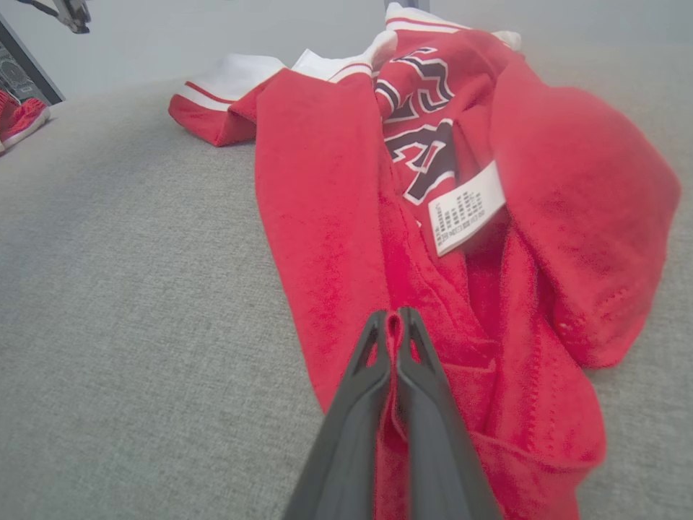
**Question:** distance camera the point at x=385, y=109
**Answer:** It's about 19.2 cm away.

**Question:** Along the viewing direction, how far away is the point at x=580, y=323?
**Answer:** I'd estimate 8.3 cm.

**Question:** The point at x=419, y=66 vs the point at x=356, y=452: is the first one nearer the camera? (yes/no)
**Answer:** No.

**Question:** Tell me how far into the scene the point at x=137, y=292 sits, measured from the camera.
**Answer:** The point at x=137, y=292 sits about 17.2 cm away.

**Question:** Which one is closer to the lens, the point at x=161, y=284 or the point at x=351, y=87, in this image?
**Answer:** I'd say the point at x=161, y=284.

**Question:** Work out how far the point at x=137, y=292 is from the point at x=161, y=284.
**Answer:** Around 1.2 cm.

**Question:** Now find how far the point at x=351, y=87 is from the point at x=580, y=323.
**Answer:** approx 16.6 cm

